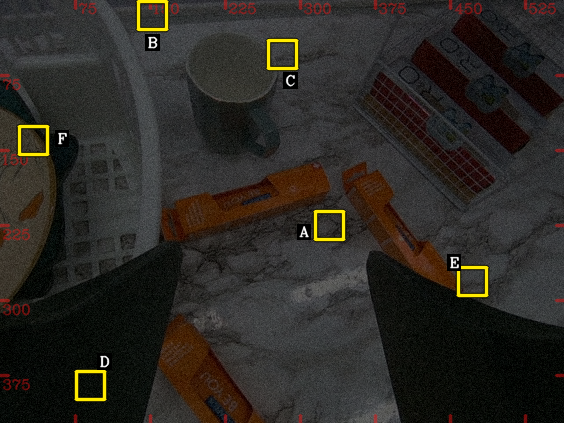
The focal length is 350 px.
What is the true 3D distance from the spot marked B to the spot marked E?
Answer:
about 21.0 in
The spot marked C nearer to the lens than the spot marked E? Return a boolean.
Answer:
false
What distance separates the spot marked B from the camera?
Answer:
about 18.3 in
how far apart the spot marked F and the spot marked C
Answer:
about 12.7 in
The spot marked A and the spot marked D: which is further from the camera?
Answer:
the spot marked A
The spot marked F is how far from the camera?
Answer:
about 11.0 in
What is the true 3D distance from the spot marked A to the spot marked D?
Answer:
about 12.9 in
